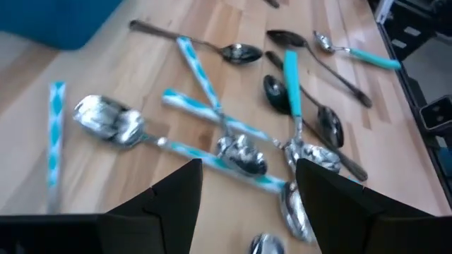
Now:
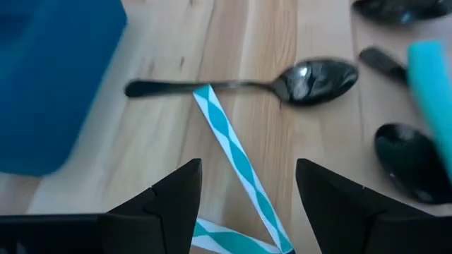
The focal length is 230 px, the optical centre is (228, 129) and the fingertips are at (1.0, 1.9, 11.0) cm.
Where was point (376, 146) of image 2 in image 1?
[264, 84]
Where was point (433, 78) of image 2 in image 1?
[291, 66]
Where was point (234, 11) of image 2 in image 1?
[205, 7]
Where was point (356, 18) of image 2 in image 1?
[268, 38]
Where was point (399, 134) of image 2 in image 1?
[274, 82]
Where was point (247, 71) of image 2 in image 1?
[209, 38]
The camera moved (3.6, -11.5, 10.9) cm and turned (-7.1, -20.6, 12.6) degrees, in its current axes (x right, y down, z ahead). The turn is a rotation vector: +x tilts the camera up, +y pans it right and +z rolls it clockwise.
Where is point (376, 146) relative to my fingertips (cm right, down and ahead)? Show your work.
In image 1: (264, 84)
Lens distortion: small
With the camera's turn undone = (264, 84) rotated by (7.1, 20.6, -12.6) degrees = (344, 27)
Disparity in y = 27 - 146 = -119 px
Pixels from centre = 27 - 129 = -102 px
Depth = (focal length * move down - pixels from centre * move ahead) / disparity = (230 * (-11.5) - (-102) * 10.9) / (-119) = (-2645 - (-1111.8)) / (-119) = -1533.2 / (-119) = 12.9 cm
Right of the camera = (x - centre x) * depth / focal length = (376 - 228) * 12.9 / 230 = 8.3 cm
Down from the camera = (y - centre y) * depth / focal length = (146 - 129) * 12.9 / 230 = 1.0 cm
From the fingertips = (right, down, depth) - fingertips = (8.3, 1.0, 12.9) - (1.0, 1.9, 11.0) = (7.3, -0.9, 1.9) cm
Is that point where the fingertips would close? no
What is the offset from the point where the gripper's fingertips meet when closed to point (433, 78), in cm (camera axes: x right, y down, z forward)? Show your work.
In image 1: (291, 66)
Lens distortion: small
With the camera's turn undone = (291, 66) rotated by (7.1, 20.6, -12.6) degrees = (376, -7)
Disparity in y = -7 - 78 = -85 px
Pixels from centre = -7 - 129 = -136 px
Depth = (focal length * move down - pixels from centre * move ahead) / disparity = (230 * (-11.5) - (-136) * 10.9) / (-85) = (-2645 - (-1482.4)) / (-85) = -1162.6 / (-85) = 13.7 cm
Right of the camera: about 12.5 cm
Down from the camera: about -3.0 cm
From the fingertips = (right, down, depth) - fingertips = (12.5, -3.0, 13.7) - (1.0, 1.9, 11.0) = (11.5, -4.9, 2.7) cm
Is that point where the fingertips would close? no
